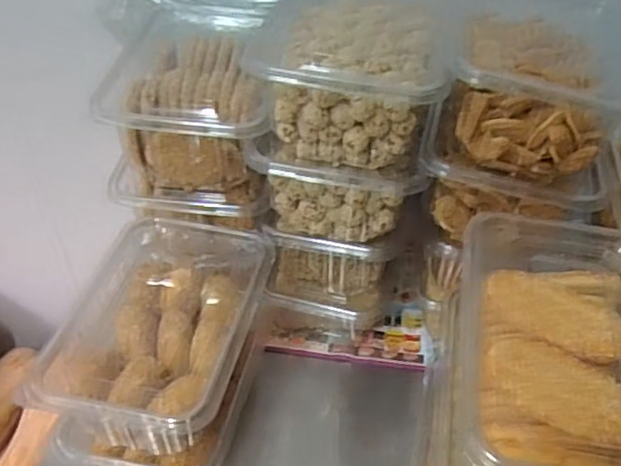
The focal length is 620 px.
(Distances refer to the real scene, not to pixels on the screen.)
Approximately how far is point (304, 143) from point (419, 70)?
115 mm

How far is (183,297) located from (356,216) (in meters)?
0.169

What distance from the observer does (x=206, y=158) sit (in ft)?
1.903

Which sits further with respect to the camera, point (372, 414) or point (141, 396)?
point (372, 414)

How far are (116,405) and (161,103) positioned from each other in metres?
0.280

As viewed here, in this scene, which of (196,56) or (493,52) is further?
(196,56)

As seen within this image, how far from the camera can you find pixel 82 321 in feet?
1.653

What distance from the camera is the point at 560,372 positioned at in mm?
382

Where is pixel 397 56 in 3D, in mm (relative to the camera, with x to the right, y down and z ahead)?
(74, -148, 534)

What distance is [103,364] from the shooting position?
0.493 m

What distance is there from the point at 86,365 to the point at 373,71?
0.323 metres

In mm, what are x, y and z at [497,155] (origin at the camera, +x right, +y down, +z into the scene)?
(151, -62, 505)

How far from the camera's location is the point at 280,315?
0.693 meters

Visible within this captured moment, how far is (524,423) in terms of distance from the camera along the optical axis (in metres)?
0.367

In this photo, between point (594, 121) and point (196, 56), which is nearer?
point (594, 121)

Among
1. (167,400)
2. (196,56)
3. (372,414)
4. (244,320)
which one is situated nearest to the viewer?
(167,400)

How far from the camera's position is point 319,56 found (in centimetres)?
52.0

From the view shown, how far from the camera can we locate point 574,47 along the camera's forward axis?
566mm

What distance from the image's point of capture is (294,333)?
27.50 inches

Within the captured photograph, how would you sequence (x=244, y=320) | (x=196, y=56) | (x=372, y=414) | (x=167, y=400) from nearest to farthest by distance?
(x=167, y=400), (x=244, y=320), (x=196, y=56), (x=372, y=414)

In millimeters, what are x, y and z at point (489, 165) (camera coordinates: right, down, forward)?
(148, -55, 516)

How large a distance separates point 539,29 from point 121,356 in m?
0.473

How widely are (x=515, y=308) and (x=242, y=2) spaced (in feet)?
1.489
